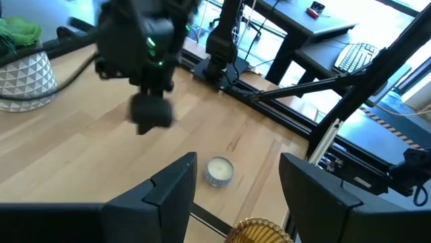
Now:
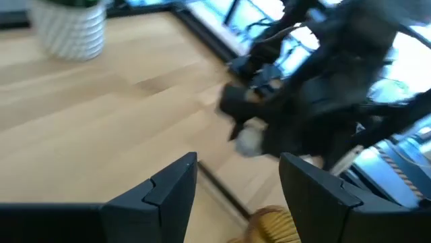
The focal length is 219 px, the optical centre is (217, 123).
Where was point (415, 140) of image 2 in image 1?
[394, 92]
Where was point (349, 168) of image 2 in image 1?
[334, 141]
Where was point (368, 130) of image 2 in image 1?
[342, 100]
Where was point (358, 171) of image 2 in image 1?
[344, 142]
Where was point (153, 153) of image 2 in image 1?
[135, 184]
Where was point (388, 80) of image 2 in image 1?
[353, 45]
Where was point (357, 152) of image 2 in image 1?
[337, 126]
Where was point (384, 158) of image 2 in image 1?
[371, 117]
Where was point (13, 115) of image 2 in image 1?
out of view
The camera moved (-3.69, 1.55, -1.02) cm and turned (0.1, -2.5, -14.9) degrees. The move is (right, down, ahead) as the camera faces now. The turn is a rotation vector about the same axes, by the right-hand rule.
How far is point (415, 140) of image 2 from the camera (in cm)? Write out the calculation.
In image 1: (394, 92)
Lens distortion: small
Corrected for the turn = (394, 92) rotated by (-0.1, 2.5, 14.9) degrees = (412, 141)
Shift in x = 412 - 415 = -3 px, too small to triangulate
Depth by eye: about 287.9 cm
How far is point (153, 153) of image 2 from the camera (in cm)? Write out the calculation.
In image 1: (135, 184)
Lens distortion: small
Corrected for the turn = (135, 184) rotated by (-0.1, 2.5, 14.9) degrees = (133, 162)
Shift in x = 133 - 153 = -20 px
Pixels from centre = 133 - 217 = -84 px
Depth = (focal length * move right - pixels from centre * move ahead) / shift = (219 * (-3.69) - (-84) * (-1.02)) / (-20) = (-808.11 - 85.68) / (-20) = -893.79 / (-20) = 44.7 cm
